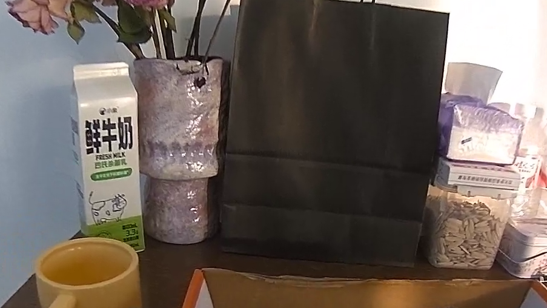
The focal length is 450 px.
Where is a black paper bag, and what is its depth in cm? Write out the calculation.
Position in the image: (331, 145)
Edges: (230, 84), (438, 105)
Span in pixels = sqrt((438 - 230)^2 + (105 - 84)^2) = 209 px
Actual span: about 24.7 cm
Distance = focal length * actual span / span in pixels = 450 * 24.7 / 209 = 53.2 cm
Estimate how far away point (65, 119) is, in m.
0.643
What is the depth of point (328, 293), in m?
0.395
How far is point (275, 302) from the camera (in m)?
0.395
